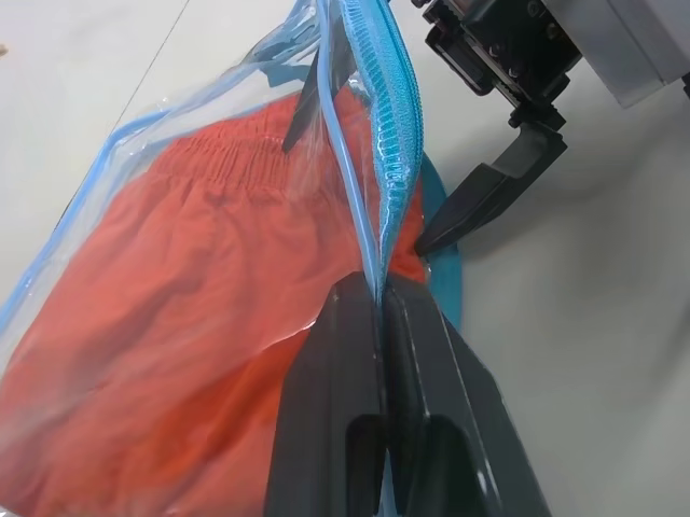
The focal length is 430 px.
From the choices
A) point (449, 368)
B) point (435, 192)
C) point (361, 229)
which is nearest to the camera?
point (449, 368)

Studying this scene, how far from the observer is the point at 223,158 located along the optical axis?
7.55 inches

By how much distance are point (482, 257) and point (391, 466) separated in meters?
0.128

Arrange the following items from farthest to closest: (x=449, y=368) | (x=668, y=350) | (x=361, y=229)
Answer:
(x=668, y=350) → (x=361, y=229) → (x=449, y=368)

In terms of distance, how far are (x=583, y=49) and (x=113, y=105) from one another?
1.330 feet

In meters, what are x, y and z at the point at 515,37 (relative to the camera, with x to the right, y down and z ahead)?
(0.060, -0.078, 0.145)

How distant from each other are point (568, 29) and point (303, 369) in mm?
138

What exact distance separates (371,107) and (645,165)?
0.146 metres

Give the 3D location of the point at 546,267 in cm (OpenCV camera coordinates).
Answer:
(8.2, 0.3, 17.0)

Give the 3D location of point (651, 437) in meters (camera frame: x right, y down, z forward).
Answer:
(0.098, 0.057, 0.132)

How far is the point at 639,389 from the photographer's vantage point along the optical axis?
14.0cm

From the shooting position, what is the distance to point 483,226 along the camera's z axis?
185 millimetres

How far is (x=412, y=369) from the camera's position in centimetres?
6.4

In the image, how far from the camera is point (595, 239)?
17.0cm

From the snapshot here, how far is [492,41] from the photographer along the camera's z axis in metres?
0.146

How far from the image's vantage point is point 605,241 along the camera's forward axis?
169 mm

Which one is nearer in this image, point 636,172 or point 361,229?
point 361,229

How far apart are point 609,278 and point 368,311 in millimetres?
133

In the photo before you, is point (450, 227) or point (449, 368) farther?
point (450, 227)

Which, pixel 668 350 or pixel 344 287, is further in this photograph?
pixel 668 350

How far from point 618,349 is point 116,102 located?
44.2 cm

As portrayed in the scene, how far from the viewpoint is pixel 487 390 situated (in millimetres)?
62

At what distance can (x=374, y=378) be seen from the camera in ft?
0.202
